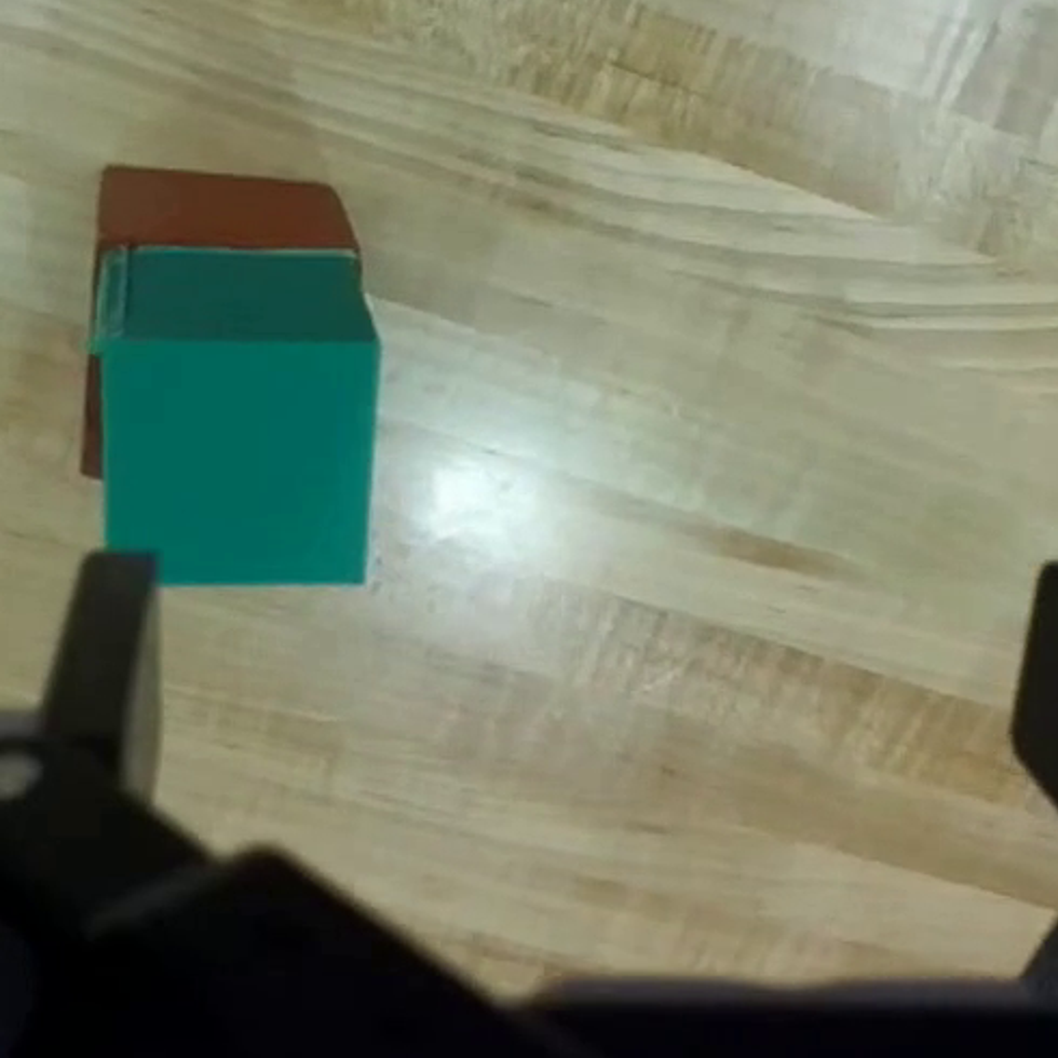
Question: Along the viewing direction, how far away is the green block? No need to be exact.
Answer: 10 in.

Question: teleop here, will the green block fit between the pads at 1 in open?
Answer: No.

